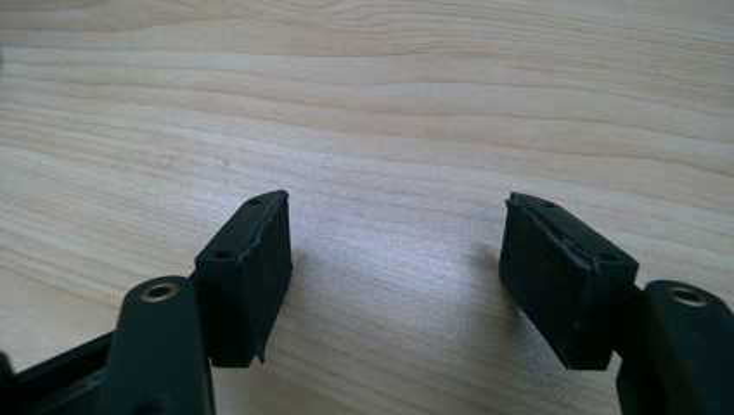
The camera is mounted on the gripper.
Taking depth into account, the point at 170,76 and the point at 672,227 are 179 mm apart.
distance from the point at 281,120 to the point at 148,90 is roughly 54 mm
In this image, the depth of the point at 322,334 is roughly 98 mm.
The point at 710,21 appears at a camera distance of 160 mm.
